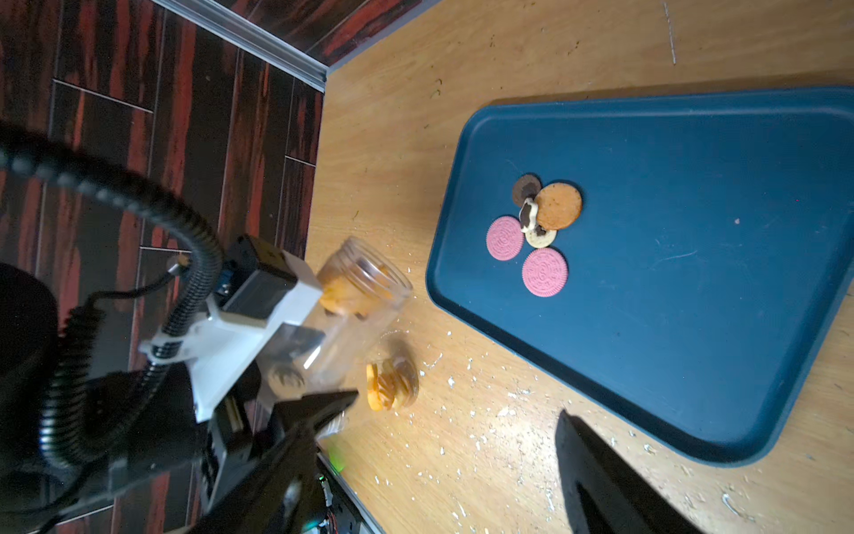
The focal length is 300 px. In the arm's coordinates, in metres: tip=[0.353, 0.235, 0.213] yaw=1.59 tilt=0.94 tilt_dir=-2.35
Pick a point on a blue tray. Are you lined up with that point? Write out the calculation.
Blue tray: at (694, 323)
Going straight down, the gripper lands at: (610, 363)
Offset right in the picture ~ 0.055 m
Offset up in the picture ~ 0.030 m
Picture right, in the arm's axes = (cos(yaw), sin(yaw)) = (cos(1.59), sin(1.59)) = (-0.019, 1.000)
Picture up, in the arm's axes = (-sin(yaw), cos(yaw)) = (-1.000, -0.019)
Move = offset right * picture right + offset up * picture up = 0.055 * (-0.019, 1.000) + 0.030 * (-1.000, -0.019) = (-0.031, 0.054) m
Target = tip + move = (0.353, 0.235) + (-0.031, 0.054) = (0.322, 0.289) m
Distance to move = sqrt((-0.031)**2 + 0.054**2) = 0.062 m
Lined up (within 0.02 m)? 0.062 >= 0.02, so no
